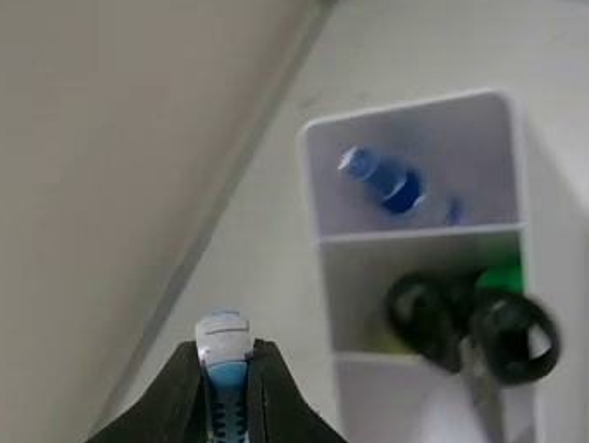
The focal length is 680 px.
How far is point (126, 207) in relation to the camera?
471 mm

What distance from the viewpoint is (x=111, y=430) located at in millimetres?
93

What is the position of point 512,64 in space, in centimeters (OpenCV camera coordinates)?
(12.7, -9.1, 41.2)

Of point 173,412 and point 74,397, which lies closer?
point 173,412

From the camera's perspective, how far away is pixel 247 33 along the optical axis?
491 mm

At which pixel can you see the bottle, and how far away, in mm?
(391, 185), 295 mm

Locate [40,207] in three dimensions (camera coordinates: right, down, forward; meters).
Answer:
(-0.160, -0.009, 0.422)

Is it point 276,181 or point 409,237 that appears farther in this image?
point 276,181

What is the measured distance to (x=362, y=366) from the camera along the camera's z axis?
325 millimetres

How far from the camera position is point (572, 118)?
0.381 m

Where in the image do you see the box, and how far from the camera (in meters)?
(550, 240), 0.283 meters

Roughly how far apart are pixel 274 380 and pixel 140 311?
420 mm

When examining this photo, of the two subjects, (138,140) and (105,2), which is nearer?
(105,2)

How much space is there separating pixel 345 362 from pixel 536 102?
19.2 cm

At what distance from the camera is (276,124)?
0.506 m

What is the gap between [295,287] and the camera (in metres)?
0.452

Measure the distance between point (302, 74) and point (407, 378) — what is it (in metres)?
0.238

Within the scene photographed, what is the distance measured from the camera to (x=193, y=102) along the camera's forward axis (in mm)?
479

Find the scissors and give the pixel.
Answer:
(477, 335)

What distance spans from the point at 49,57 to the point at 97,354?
224mm
